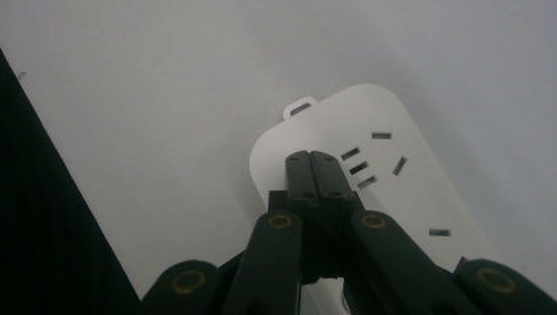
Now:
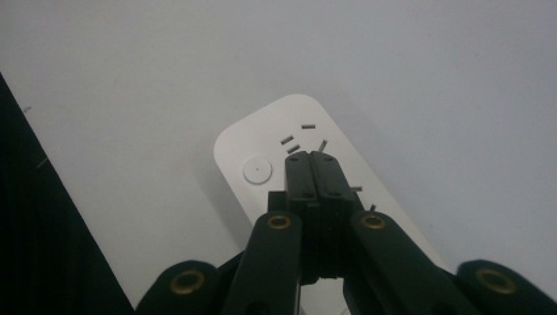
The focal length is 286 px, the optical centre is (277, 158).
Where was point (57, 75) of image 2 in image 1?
[54, 31]
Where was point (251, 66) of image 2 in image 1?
[300, 26]
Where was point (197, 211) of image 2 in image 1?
[226, 222]
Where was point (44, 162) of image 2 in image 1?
[48, 145]
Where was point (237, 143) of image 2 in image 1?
[281, 153]
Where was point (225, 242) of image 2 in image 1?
hidden
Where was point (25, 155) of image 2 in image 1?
[27, 135]
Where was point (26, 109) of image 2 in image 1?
[21, 75]
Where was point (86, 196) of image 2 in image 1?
[97, 192]
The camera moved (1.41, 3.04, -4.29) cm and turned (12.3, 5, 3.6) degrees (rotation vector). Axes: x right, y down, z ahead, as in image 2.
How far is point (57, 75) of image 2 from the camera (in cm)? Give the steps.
Same point in image 1: (54, 31)
Lens distortion: small
With the camera's turn undone = (54, 31) rotated by (-12.3, -5, -3.6) degrees = (22, 107)
Shift in x = 22 − 57 = -35 px
Pixels from centre = 22 − 277 = -255 px
Depth = (focal length × move right − pixels from centre × move ahead) ÷ shift = (286 × 1.41 − (-255) × (-4.29)) ÷ (-35) = (403.26 − 1093.95) ÷ (-35) = -690.69 ÷ (-35) = 19.7 cm
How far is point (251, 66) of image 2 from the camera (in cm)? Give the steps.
Same point in image 1: (300, 26)
Lens distortion: small
With the camera's turn undone = (300, 26) rotated by (-12.3, -5, -3.6) degrees = (268, 95)
Shift in y = 95 − 66 = 29 px
Pixels from centre = 95 − 158 = -63 px
Depth = (focal length × move down − pixels from centre × move ahead) ÷ shift = (286 × 3.04 − (-63) × (-4.29)) ÷ 29 = (869.44 − 270.27) ÷ 29 = 599.17 ÷ 29 = 20.7 cm
